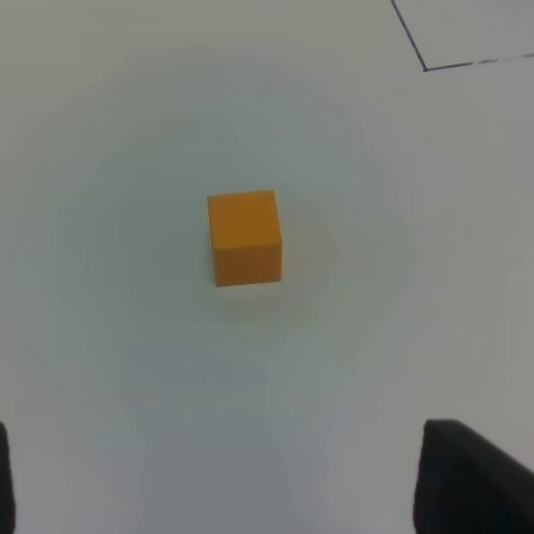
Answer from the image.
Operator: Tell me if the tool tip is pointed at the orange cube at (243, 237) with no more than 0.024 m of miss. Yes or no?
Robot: no
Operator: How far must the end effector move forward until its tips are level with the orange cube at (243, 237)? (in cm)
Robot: about 25.8 cm
